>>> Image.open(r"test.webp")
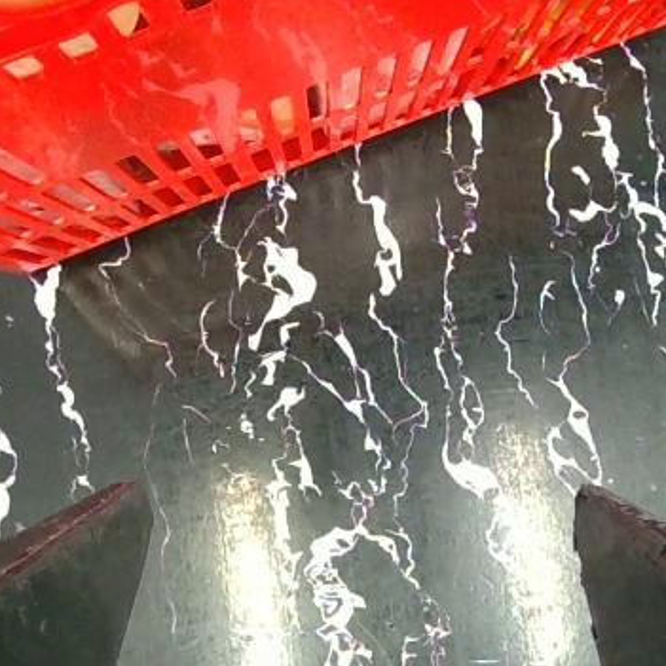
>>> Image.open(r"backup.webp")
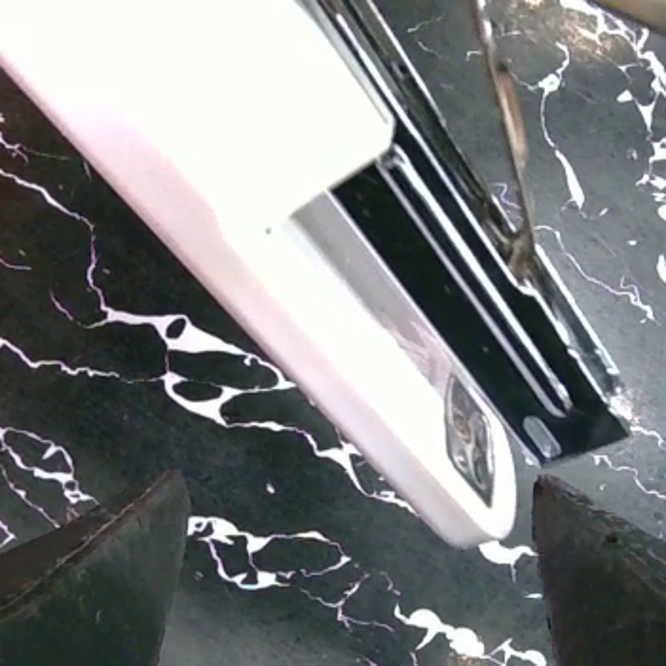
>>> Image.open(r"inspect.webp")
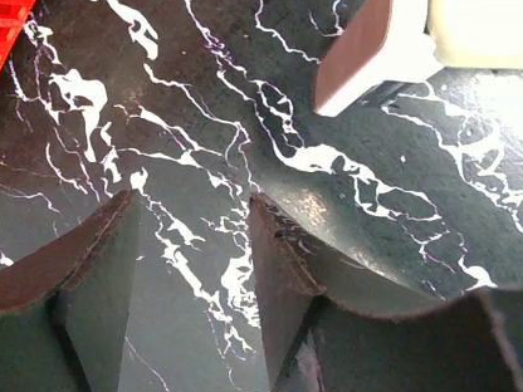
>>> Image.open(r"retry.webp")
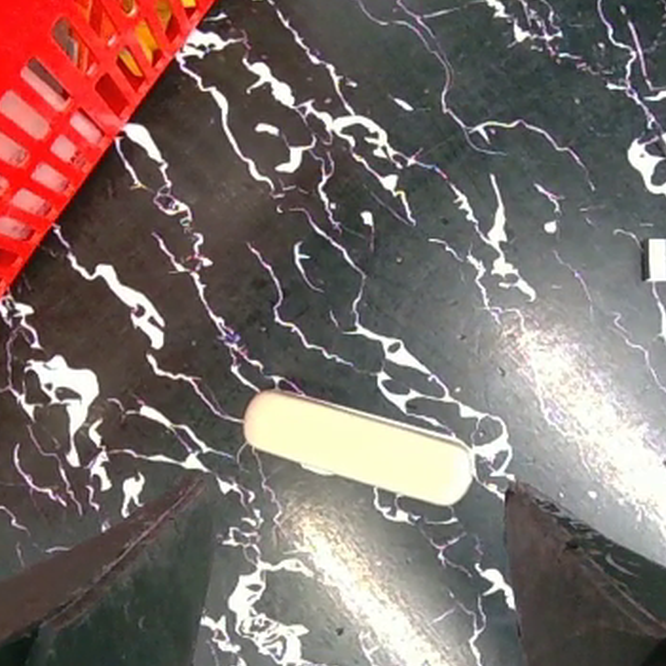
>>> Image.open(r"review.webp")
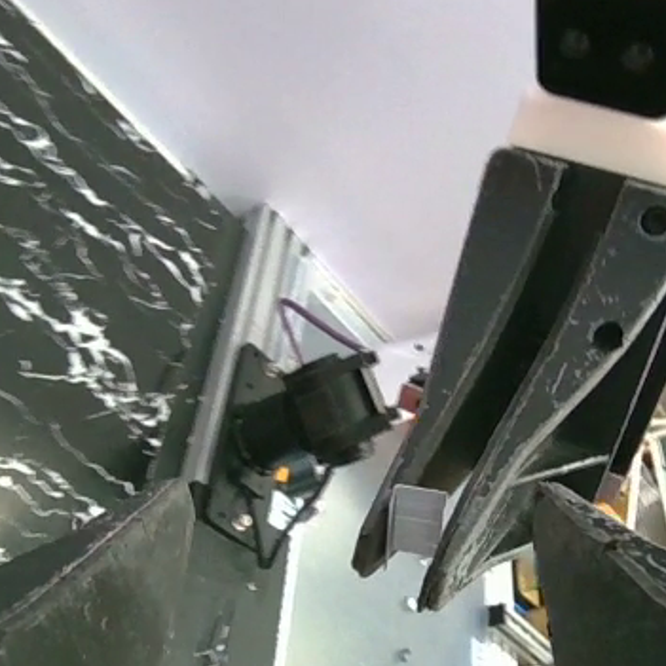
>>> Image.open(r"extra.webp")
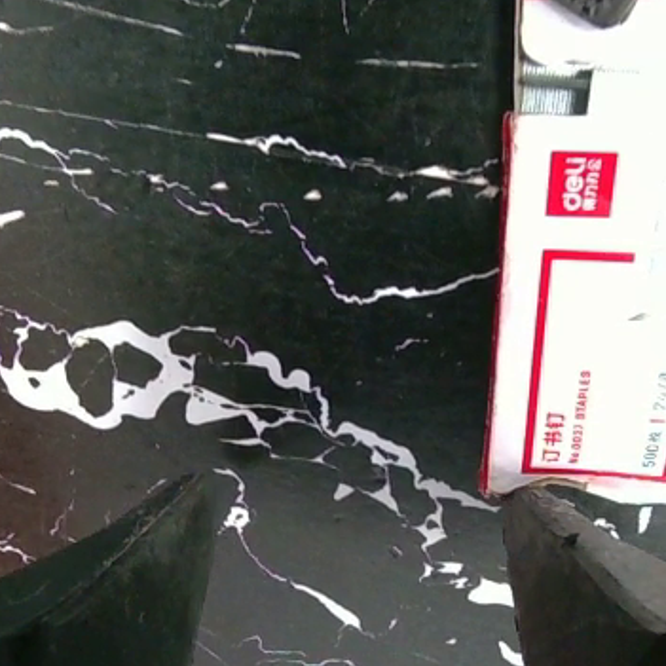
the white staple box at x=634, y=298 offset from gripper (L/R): 4.6 cm right
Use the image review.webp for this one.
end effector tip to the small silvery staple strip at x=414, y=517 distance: 3.2 cm
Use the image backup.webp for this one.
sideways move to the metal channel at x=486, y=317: 1.7 cm right
